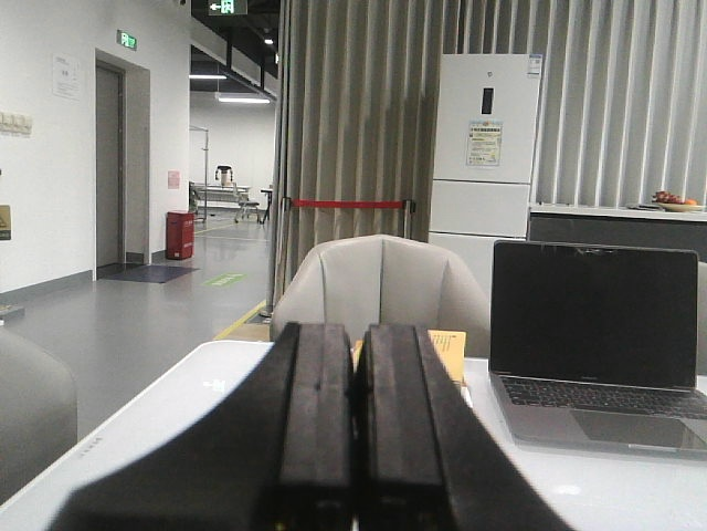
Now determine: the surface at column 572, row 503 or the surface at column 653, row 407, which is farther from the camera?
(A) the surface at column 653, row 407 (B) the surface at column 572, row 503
A
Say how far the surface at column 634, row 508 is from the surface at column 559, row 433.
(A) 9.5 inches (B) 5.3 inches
B
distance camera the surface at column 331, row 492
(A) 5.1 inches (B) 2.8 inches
B
